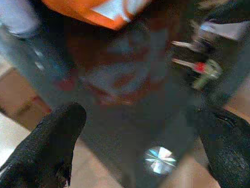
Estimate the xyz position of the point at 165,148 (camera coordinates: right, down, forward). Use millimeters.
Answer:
(49, 66, 223)

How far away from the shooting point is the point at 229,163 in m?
0.071

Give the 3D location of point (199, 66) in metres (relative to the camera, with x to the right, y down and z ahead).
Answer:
(0.101, -0.036, 0.248)

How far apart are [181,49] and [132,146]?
165 mm

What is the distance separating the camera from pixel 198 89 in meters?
0.252

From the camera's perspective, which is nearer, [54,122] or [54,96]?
[54,122]

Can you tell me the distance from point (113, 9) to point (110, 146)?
20.6cm

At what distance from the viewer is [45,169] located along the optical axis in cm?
6.3

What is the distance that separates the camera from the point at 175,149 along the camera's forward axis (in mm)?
221

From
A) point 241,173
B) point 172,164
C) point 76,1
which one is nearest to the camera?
point 241,173

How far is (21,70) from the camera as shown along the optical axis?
0.323 metres

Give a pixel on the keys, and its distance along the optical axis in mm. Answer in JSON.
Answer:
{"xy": [198, 67], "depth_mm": 249}

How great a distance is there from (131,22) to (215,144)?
0.302m

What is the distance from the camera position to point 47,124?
7.2cm

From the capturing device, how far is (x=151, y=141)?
22.9cm

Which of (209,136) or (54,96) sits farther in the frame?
(54,96)

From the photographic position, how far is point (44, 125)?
0.236 feet

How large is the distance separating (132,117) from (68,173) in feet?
0.566
